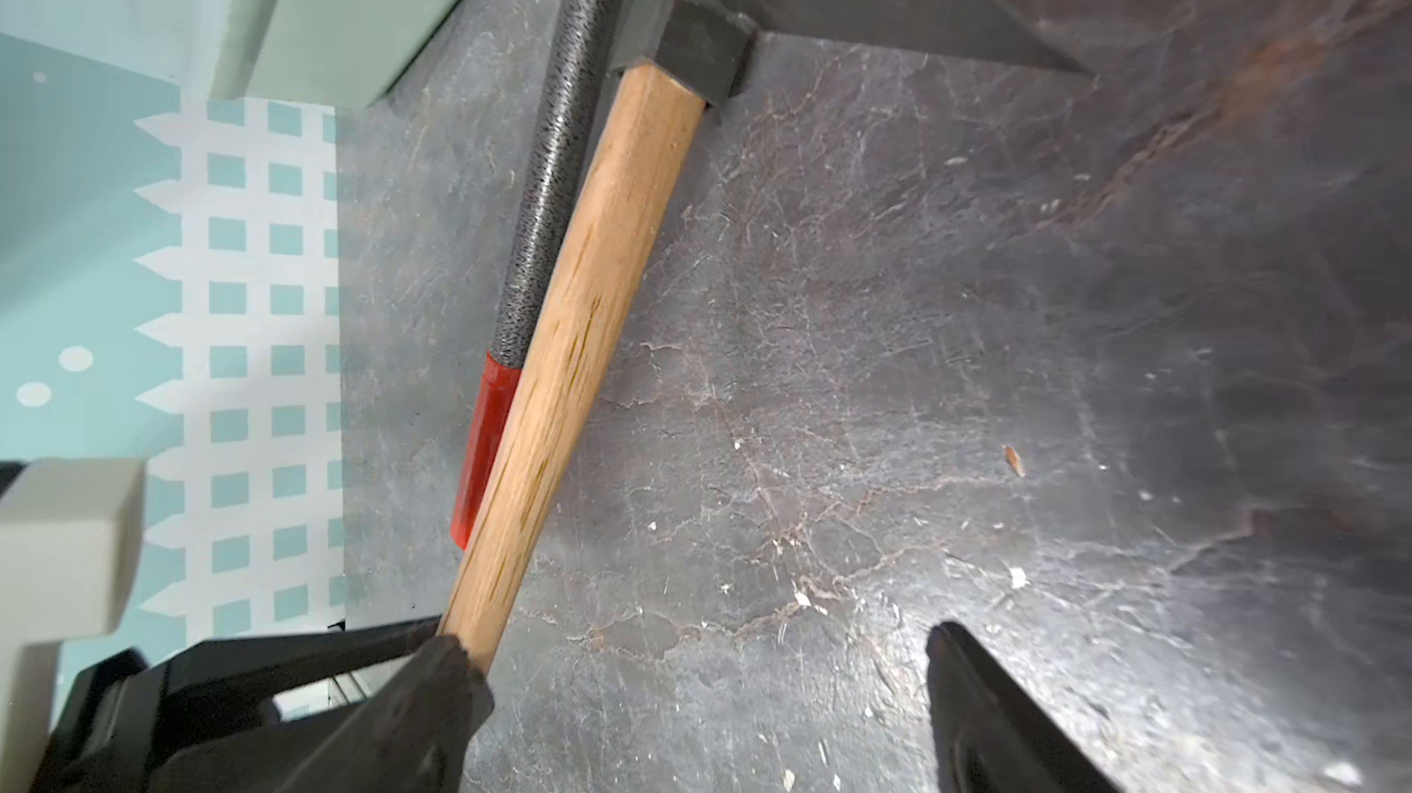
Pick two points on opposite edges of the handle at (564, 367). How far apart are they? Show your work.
True size ≈ 2.4 cm
Edge pixels: (527, 354), (602, 381)
Size in the image = sqrt((602 - 527)^2 + (381 - 354)^2) = 80 px
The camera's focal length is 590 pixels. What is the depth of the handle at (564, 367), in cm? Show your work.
Depth = focal length * true size / size in the image = 590 * 2.4 / 80 = 17.7 cm
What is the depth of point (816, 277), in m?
0.176
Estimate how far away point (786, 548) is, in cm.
18.6
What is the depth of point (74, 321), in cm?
52.1
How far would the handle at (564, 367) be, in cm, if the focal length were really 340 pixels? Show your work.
Depth = focal length * true size / size in the image = 340 * 2.4 / 80 = 10.2 cm
